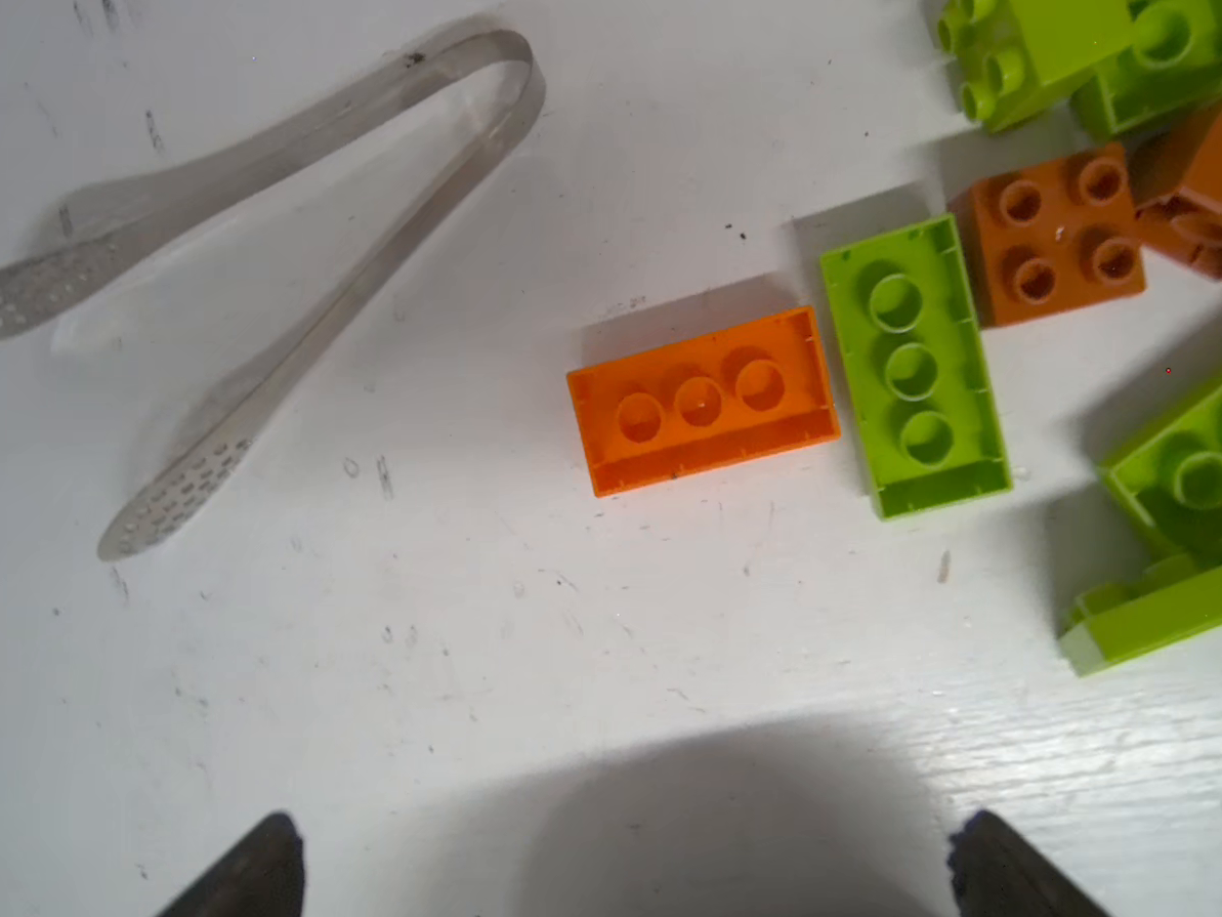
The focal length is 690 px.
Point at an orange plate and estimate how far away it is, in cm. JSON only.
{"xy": [715, 401], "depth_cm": 17.9}
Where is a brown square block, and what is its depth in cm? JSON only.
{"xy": [1050, 217], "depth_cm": 15.5}
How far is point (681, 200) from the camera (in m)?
0.185
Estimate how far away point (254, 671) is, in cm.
21.7
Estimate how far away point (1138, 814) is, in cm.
18.1
